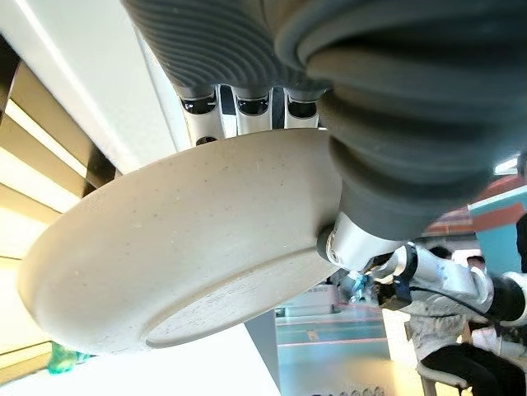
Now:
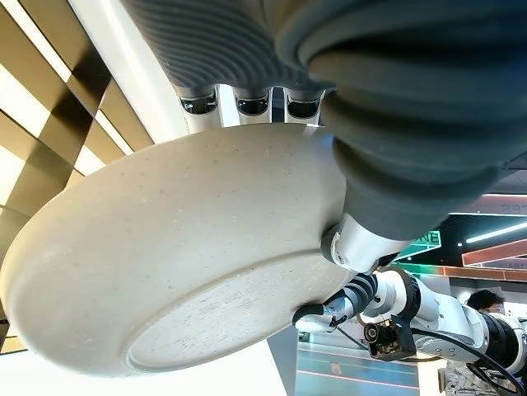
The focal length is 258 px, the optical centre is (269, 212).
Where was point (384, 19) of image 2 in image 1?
on the gripper
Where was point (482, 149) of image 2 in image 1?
on the gripper
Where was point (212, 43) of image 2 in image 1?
on the gripper
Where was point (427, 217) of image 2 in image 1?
on the gripper
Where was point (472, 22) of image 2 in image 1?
on the gripper
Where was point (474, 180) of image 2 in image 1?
on the gripper
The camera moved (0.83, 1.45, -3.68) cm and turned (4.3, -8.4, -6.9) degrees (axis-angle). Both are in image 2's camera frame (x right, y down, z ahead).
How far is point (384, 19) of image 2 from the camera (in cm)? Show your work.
Same point in image 1: it moves with the camera, so can't triangulate
Depth ~ 4.3 cm
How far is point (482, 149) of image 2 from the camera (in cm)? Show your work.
Same point in image 1: it moves with the camera, so can't triangulate
Depth ~ 5.0 cm
